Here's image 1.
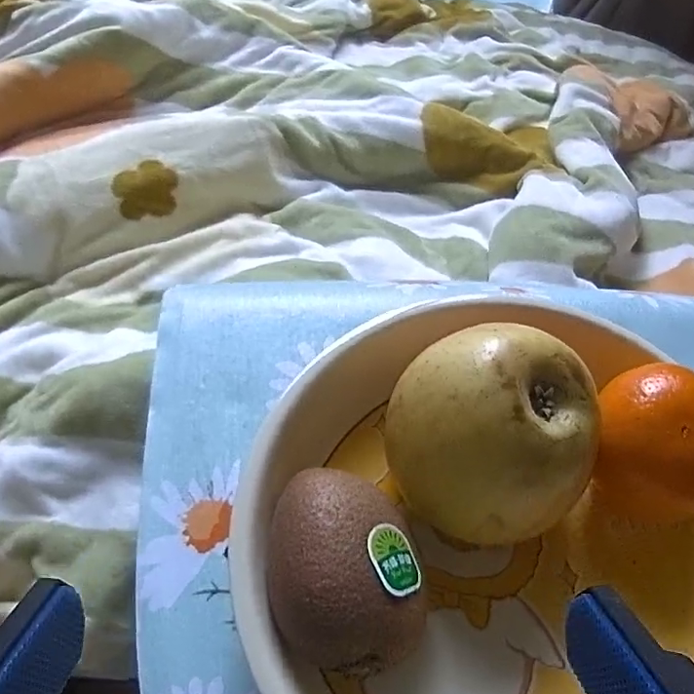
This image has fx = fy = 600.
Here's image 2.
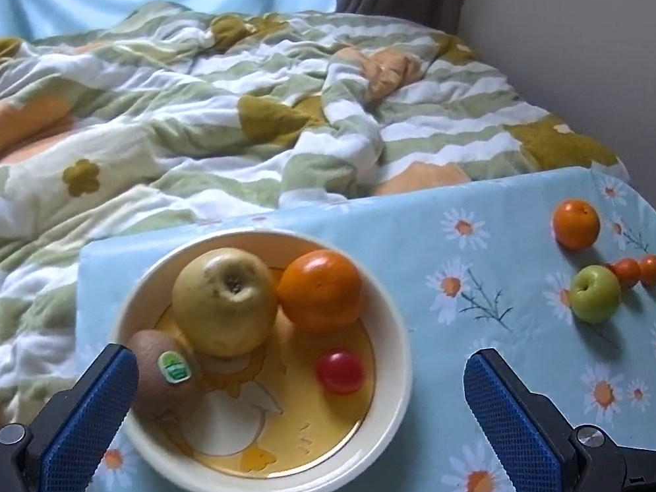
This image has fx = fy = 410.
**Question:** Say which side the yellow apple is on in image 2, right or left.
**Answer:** left

